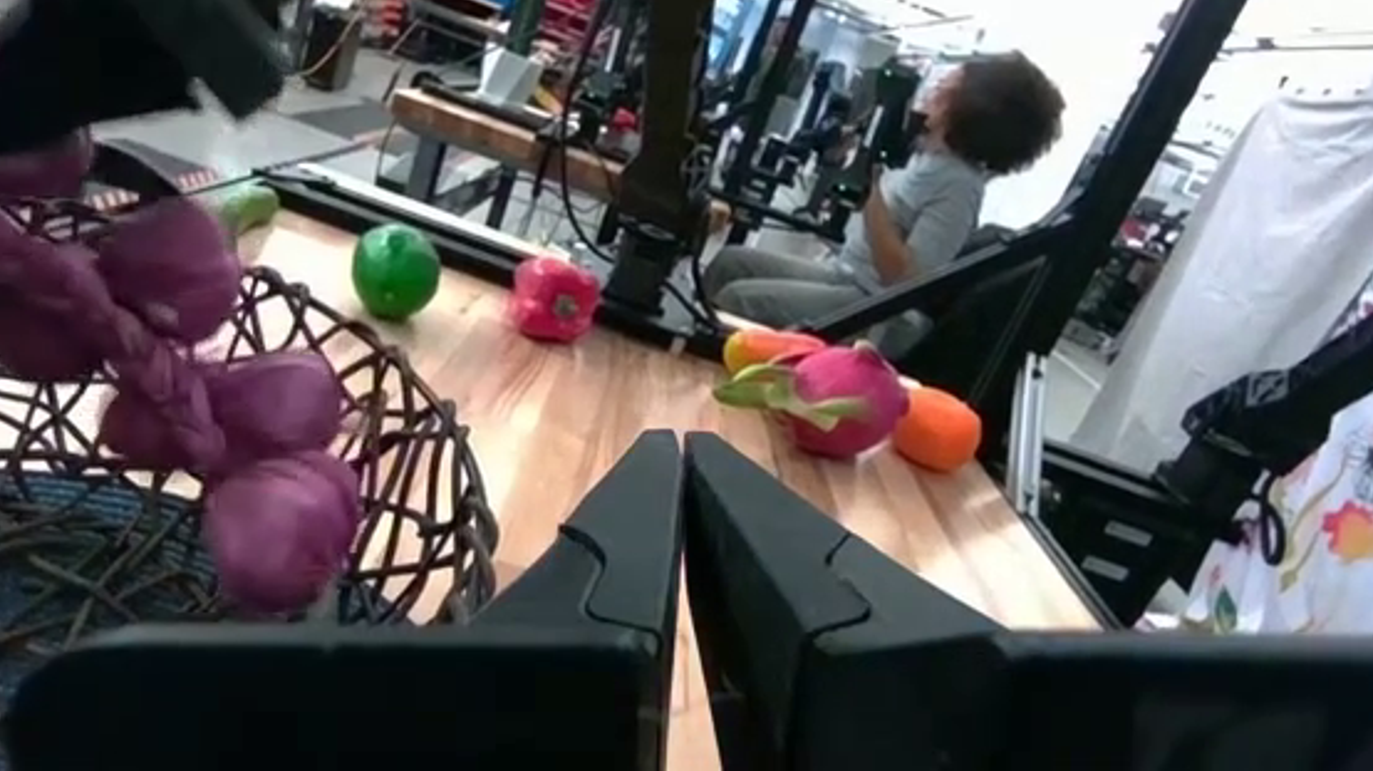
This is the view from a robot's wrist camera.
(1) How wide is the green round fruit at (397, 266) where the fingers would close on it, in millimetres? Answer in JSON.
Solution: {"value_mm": 64}
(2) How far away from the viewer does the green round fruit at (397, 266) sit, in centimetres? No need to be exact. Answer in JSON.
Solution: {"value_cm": 60}
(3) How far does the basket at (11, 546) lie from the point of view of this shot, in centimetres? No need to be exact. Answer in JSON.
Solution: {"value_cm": 29}
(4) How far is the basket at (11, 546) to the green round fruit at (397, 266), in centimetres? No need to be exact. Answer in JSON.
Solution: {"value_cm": 34}
